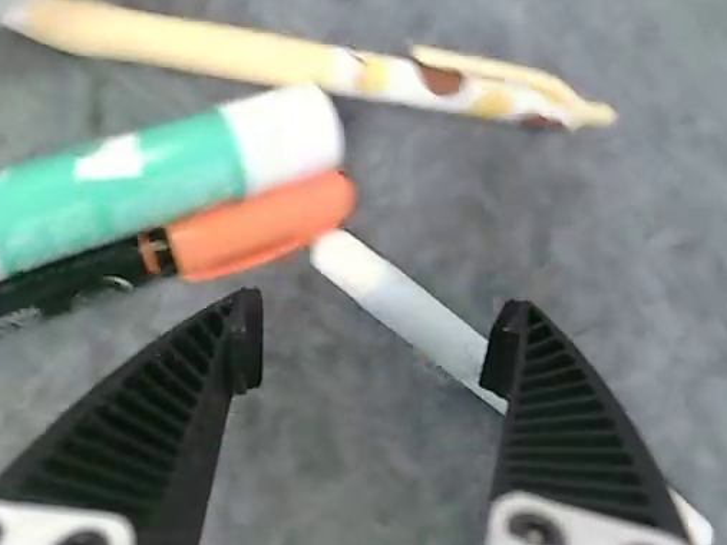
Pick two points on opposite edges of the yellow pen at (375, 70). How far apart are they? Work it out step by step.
Actual size ≈ 15.2 cm
Endpoints: (10, 14), (609, 106)
Size in pixels = √((609 - 10)² + (106 - 14)²) = 606 px
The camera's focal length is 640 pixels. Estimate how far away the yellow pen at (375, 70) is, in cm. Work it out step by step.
Depth = focal length · actual size / size in pixels = 640 · 15.2 / 606 = 16.1 cm
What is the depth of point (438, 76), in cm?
15.7
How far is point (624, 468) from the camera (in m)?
0.083
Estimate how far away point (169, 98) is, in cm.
14.5
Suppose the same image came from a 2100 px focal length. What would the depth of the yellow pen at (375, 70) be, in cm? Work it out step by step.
Depth = focal length · actual size / size in pixels = 2100 · 15.2 / 606 = 52.7 cm
